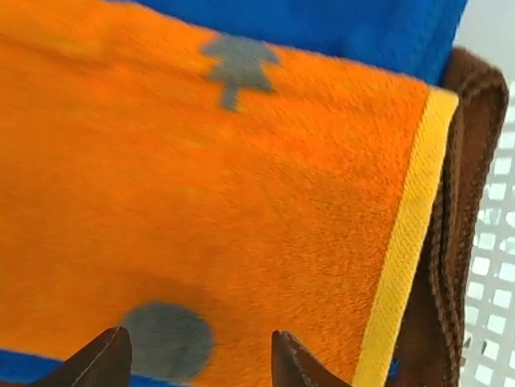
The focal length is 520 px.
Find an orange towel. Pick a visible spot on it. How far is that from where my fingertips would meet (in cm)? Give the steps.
Where the fingertips would meet: at (198, 339), depth ~ 14.8 cm
Orange towel: at (36, 166), depth ~ 17.4 cm
Forward = object depth - fingertip depth = 17.4 - 14.8 = 2.6 cm
Right of the fingertips ~ -5.6 cm
Down from the fingertips ~ -5.4 cm
Total distance = sqrt(forward**2 + right**2 + down**2) = sqrt(2.6**2 + (-5.6)**2 + (-5.4)**2) = 8.2 cm
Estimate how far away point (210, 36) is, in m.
0.170
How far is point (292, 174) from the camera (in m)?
0.175
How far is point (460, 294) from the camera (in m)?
0.193
